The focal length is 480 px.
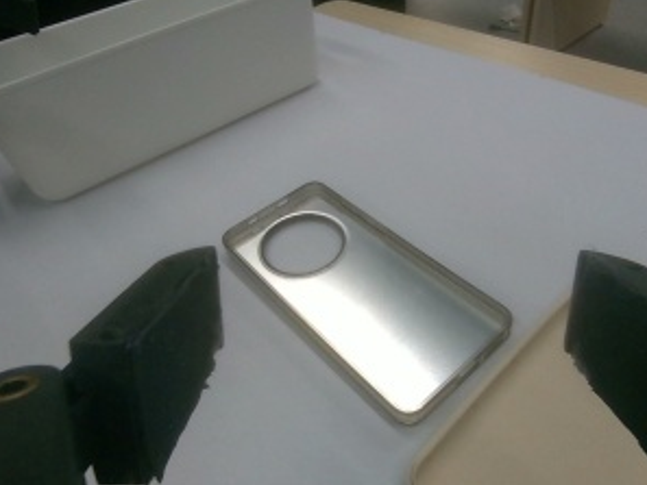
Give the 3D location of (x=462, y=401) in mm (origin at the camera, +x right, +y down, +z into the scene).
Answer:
(62, 71, 208)

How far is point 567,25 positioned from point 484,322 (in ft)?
6.741

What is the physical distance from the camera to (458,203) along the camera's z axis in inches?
11.81

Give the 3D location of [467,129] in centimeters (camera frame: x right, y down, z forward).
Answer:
(11.1, -8.7, 35.8)

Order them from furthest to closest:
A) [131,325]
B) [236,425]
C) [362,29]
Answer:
[362,29]
[236,425]
[131,325]

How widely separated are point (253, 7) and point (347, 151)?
5.43 inches

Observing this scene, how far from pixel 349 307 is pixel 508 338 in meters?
0.082

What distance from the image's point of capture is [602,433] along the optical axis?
0.181 metres

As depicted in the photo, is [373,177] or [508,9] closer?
[373,177]

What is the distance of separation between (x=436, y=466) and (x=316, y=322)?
0.095 m

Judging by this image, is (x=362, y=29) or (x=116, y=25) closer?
(x=116, y=25)

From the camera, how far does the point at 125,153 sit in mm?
375

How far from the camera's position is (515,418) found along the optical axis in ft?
0.634

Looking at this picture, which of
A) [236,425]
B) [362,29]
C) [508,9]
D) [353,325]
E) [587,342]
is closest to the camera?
[587,342]

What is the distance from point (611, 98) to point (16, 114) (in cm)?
42.9

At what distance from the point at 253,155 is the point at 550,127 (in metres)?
0.227

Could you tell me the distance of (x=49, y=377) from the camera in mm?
63

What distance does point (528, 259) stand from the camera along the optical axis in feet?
0.844

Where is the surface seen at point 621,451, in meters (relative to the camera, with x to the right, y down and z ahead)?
(0.115, 0.081, 0.175)

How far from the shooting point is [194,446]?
215mm

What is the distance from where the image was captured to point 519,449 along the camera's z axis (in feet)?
0.603

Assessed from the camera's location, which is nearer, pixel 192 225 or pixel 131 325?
pixel 131 325

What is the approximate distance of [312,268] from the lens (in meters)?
0.282
